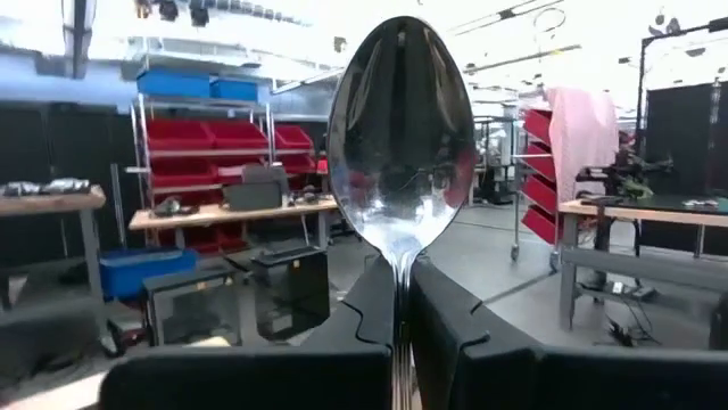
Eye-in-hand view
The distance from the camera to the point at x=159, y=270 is 231 cm.
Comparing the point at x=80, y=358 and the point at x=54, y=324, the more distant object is the point at x=54, y=324.
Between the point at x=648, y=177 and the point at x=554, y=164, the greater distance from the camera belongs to the point at x=554, y=164.
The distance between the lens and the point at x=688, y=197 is 216 cm.
